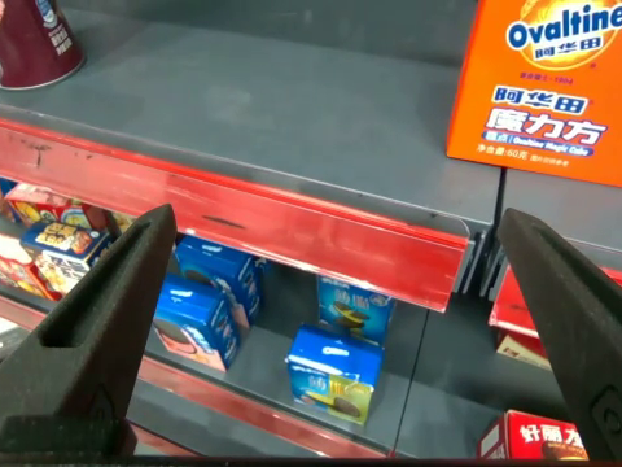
What's the 3D distance pixel (610, 117) to pixel (530, 267)?
Estimated: 0.132 m.

Need to know the nearer one: pixel (524, 130) or pixel (249, 61).
Looks like pixel (524, 130).

Under 1 m from the camera, pixel (433, 424)?
Yes

How far is pixel (307, 441) located from pixel (249, 61)?
Around 0.492 m, point to point.

Estimate depth: pixel (610, 117).
It's roughly 0.190 m from the lens.

How far away from the viewer does pixel (530, 267) sit?
Pixel (530, 267) sits about 0.105 m away.

What depth does the camera see pixel (307, 441) at?
It's about 0.579 m away.

Give me the range from the camera to pixel (534, 156).
Looks like 0.216 m.

